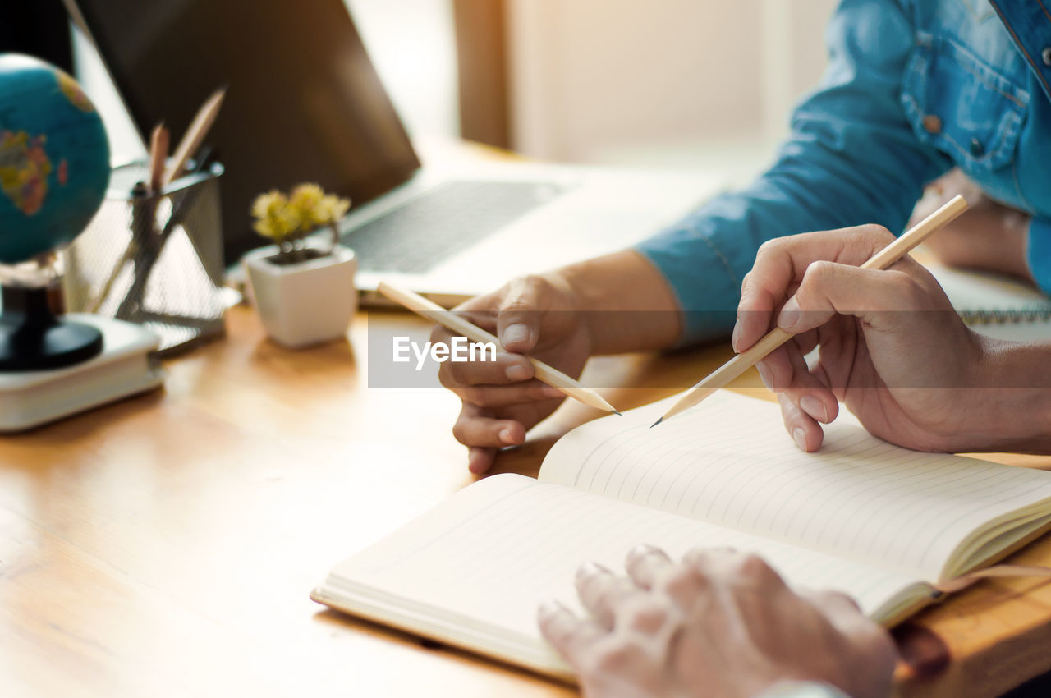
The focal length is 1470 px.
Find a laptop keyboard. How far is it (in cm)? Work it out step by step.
Pixel: (443, 223)
Opposite edges: (355, 252), (563, 185)
Apparent size = √((563 − 355)² + (252 − 185)²) = 219 px
True size ≈ 14.9 cm
Depth = focal length × true size ÷ apparent size = 1470 × 14.9 ÷ 219 = 100.0 cm
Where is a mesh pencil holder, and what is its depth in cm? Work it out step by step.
Pixel: (153, 259)
Opposite edges: (145, 168), (160, 353)
Apparent size = √((160 − 145)² + (353 − 168)²) = 186 px
True size ≈ 10.3 cm
Depth = focal length × true size ÷ apparent size = 1470 × 10.3 ÷ 186 = 81.4 cm
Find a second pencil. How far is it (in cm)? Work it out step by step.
Pixel: (488, 337)
Opposite edges: (382, 282), (619, 413)
Apparent size = √((619 − 382)² + (413 − 282)²) = 271 px
True size ≈ 12.6 cm
Depth = focal length × true size ÷ apparent size = 1470 × 12.6 ÷ 271 = 68.3 cm
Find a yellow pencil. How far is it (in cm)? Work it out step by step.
Pixel: (783, 337)
Opposite edges: (653, 424), (966, 202)
Apparent size = √((966 − 653)² + (424 − 202)²) = 384 px
True size ≈ 16.4 cm
Depth = focal length × true size ÷ apparent size = 1470 × 16.4 ÷ 384 = 62.8 cm
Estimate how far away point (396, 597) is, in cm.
54.3
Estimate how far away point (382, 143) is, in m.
1.128
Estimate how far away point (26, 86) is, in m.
0.694
